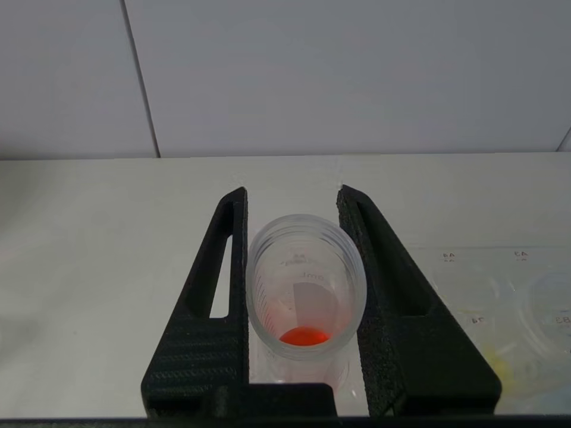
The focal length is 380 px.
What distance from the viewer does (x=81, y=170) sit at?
14.40 inches

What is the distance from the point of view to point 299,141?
37.5 centimetres

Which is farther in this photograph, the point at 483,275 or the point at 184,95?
the point at 184,95

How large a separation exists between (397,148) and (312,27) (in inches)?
5.73

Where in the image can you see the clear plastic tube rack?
(552,309)

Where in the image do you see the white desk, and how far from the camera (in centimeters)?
(64, 238), 30.2 centimeters

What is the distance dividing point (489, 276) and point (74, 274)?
303 mm

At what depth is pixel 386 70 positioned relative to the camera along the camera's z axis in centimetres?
32.8

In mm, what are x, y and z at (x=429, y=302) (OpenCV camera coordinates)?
(29, 18, 80)

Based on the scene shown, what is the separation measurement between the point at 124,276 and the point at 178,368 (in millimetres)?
232

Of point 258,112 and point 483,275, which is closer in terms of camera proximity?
point 483,275

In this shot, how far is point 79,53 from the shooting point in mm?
308

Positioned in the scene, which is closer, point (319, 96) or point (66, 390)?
point (66, 390)

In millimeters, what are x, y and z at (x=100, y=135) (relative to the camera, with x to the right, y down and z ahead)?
(-181, -77, 362)

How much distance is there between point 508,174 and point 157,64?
334 millimetres

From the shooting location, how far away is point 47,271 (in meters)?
0.278

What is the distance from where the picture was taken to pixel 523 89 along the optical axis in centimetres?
34.2

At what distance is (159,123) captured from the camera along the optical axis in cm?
35.7

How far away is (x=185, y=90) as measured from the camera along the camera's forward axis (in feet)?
1.101
